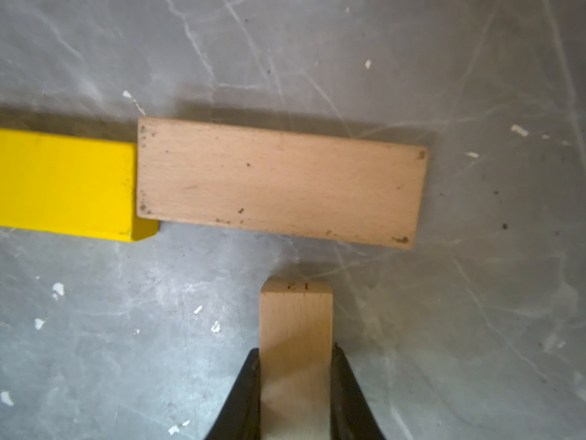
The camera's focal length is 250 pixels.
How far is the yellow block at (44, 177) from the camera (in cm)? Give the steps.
True size ≈ 3.0 cm
Opposite edges: (38, 230), (49, 134)
Size in pixels = sqrt((49 - 38)^2 + (230 - 134)^2) = 97 px
Distance = focal length * true size / size in pixels = 250 * 3.0 / 97 = 7.7 cm
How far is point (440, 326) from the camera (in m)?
0.101
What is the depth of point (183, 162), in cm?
8.1
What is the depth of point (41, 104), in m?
0.092
